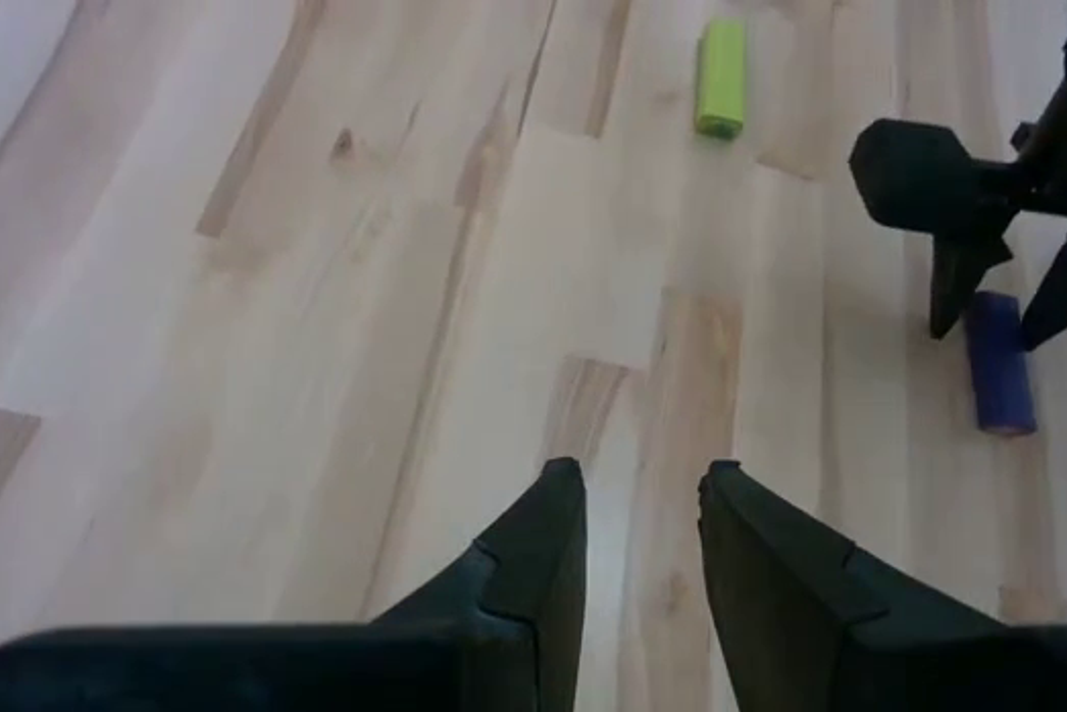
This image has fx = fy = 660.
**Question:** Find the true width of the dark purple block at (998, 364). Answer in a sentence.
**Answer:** The span of the dark purple block at (998, 364) from edge to edge is 26mm.

